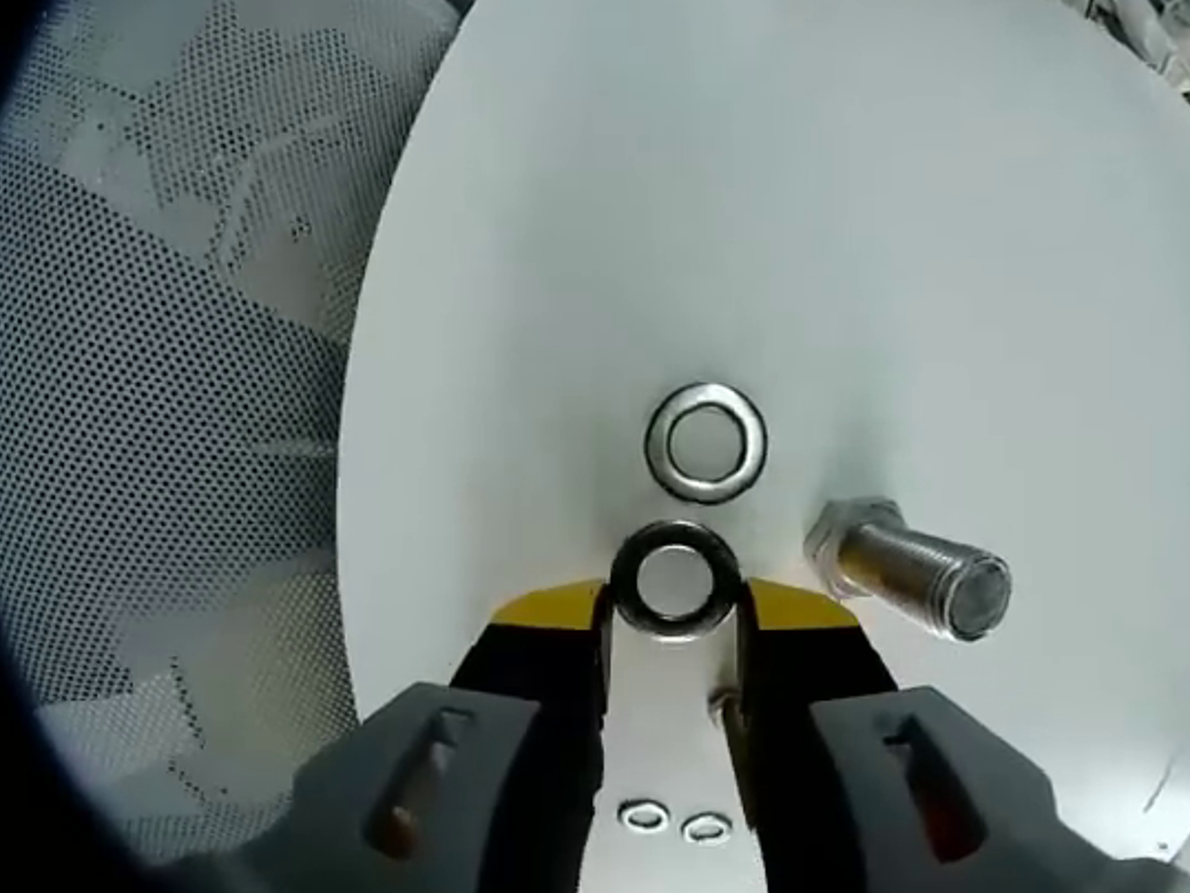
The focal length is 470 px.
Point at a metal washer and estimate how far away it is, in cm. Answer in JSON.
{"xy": [704, 394], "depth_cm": 14.1}
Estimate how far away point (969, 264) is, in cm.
14.7
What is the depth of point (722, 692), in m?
0.127
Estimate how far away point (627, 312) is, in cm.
14.7
